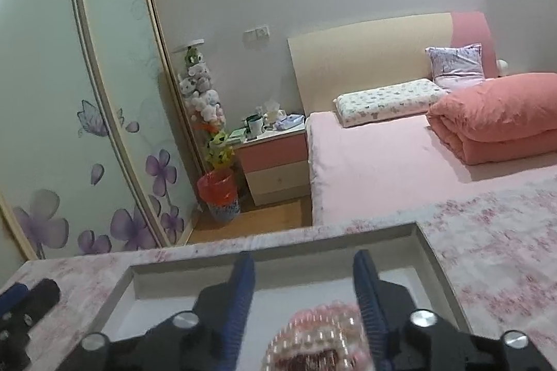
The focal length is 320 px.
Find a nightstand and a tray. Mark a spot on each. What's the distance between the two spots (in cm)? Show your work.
Nightstand: pixel (275, 159), depth ~ 202.7 cm
Tray: pixel (312, 273), depth ~ 30.8 cm
Difference in the image plane ~ 30.8 cm
Depth difference = 202.7 - 30.8 = 171.9 cm
Total distance = sqrt(difference in the image plane**2 + depth difference**2) = sqrt(30.8**2 + 171.9**2) = 174.6 cm
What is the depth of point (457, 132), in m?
1.20
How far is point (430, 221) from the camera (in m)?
0.35
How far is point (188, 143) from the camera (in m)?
2.27
